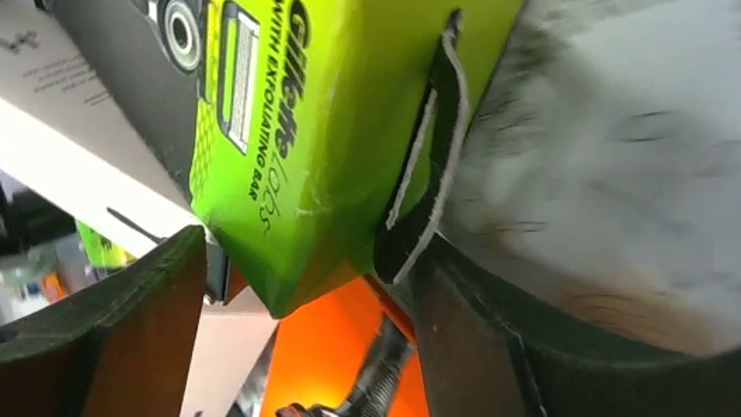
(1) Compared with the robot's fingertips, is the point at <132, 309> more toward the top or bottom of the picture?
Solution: Bottom
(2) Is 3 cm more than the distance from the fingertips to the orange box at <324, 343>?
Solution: No
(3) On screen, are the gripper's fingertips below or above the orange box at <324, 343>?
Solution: Above
